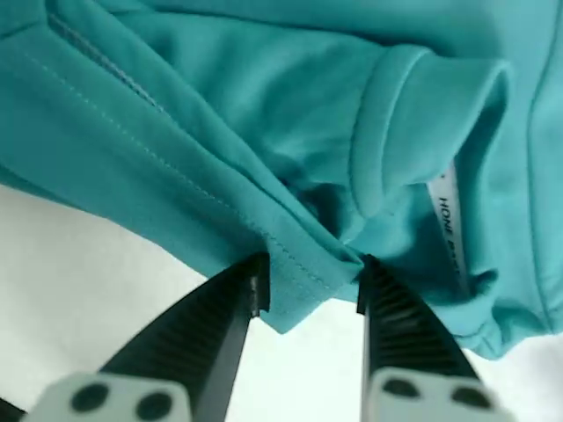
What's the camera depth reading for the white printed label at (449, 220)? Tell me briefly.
Roughly 5.2 in.
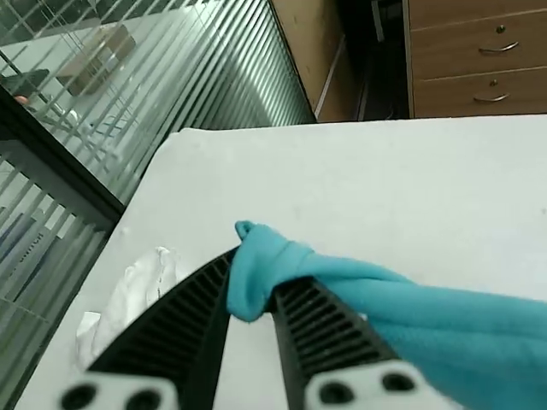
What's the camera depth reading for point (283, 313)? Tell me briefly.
Roughly 4.1 in.
